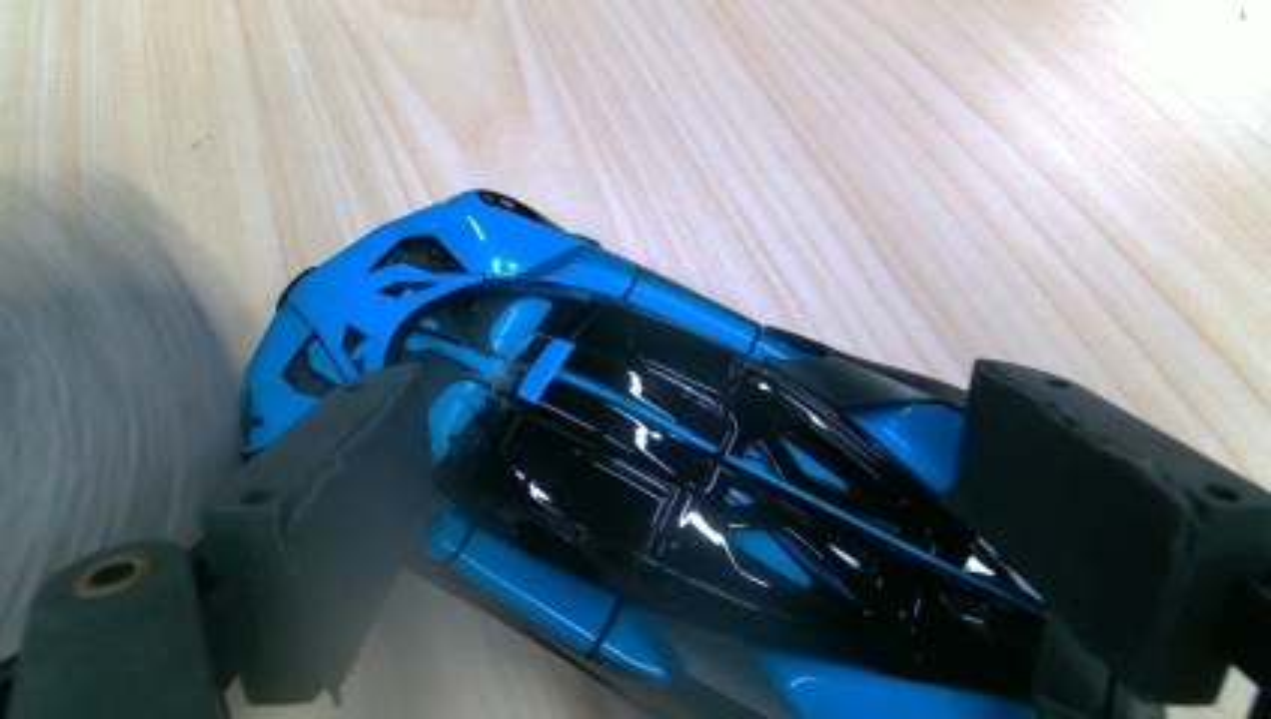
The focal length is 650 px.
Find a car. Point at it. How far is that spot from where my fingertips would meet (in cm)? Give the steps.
Where the fingertips would meet: pixel (686, 396), depth ≈ 11.2 cm
Car: pixel (690, 519), depth ≈ 8.6 cm
Ahead = object depth - fingertip depth = 8.6 - 11.2 = -2.6 cm
Right of the fingertips ≈ -0.1 cm
Down from the fingertips ≈ 1.5 cm
Straight-line distance = √(ahead² + right² + down²) = √((-2.6)² + (-0.1)² + 1.5²) = 3.0 cm
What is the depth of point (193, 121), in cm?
17.5
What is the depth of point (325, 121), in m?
0.175
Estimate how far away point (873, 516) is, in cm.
8.9
